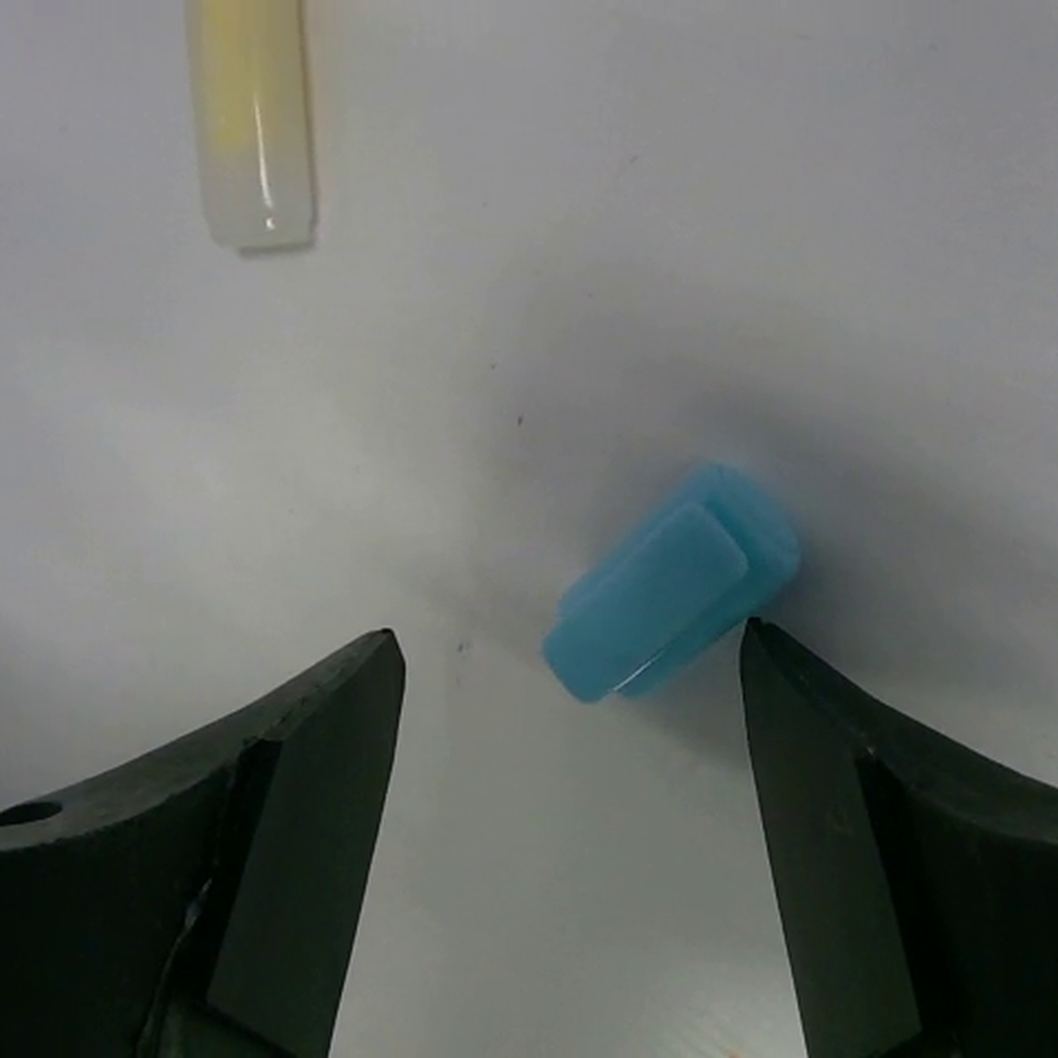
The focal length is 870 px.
> Which is closer to the camera if you compare the yellow marker and the blue cap?
blue cap
> is the blue cap thinner than 1.6 inches across
Return a boolean.
True
> How long is it, the blue cap? Report lengths in inches.
1.9
